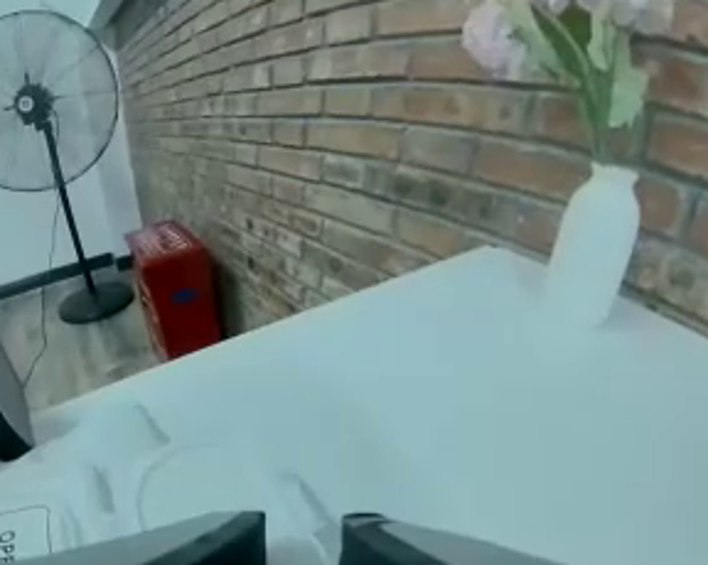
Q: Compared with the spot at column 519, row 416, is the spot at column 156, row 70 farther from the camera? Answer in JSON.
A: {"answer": true}
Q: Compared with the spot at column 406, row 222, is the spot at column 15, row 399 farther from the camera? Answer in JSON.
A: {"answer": false}
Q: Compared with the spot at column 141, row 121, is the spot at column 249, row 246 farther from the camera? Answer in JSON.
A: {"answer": false}
